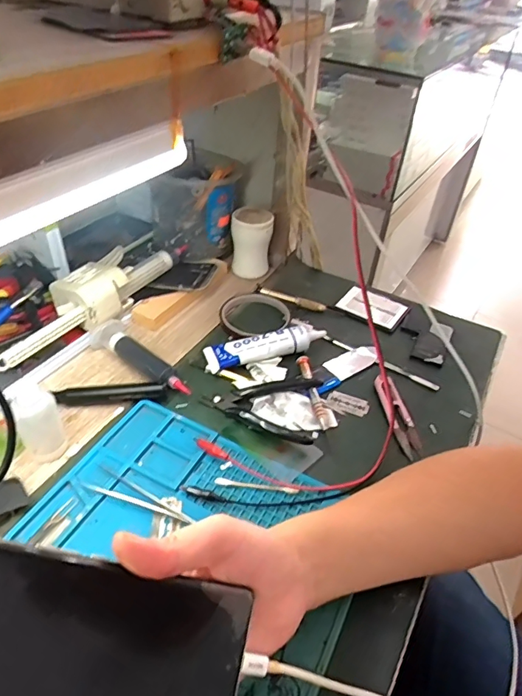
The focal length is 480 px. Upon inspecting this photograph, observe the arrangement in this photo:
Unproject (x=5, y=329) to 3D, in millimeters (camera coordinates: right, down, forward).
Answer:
(-277, -20, 524)

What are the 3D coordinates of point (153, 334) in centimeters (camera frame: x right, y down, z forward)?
(-12.6, -1.5, 56.6)

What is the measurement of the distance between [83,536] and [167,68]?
0.354 meters

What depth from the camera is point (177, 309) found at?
1.921 feet

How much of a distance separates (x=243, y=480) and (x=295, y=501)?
0.161 ft

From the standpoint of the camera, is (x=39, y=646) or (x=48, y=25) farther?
(x=48, y=25)

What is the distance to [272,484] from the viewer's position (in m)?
0.411

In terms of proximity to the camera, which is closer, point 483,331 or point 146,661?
point 146,661

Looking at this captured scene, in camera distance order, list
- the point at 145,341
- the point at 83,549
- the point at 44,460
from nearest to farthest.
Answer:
the point at 83,549
the point at 44,460
the point at 145,341

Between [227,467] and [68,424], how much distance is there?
0.162m

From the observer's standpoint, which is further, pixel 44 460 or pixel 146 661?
pixel 44 460

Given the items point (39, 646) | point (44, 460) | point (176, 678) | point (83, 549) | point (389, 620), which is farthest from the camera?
point (44, 460)

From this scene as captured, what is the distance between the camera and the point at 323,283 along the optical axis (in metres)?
0.665

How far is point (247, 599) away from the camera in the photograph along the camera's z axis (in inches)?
10.73

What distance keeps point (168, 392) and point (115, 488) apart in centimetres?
11.8

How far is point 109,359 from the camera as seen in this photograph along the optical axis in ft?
1.739

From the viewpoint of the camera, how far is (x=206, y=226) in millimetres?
625

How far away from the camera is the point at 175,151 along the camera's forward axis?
1.272 ft

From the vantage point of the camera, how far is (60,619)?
0.229 metres

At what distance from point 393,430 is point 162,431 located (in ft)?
0.725

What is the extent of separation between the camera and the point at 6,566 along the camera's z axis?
0.223 m

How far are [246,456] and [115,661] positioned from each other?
21.7cm

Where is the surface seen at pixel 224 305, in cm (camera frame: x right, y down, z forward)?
(-4.5, -5.3, 59.5)
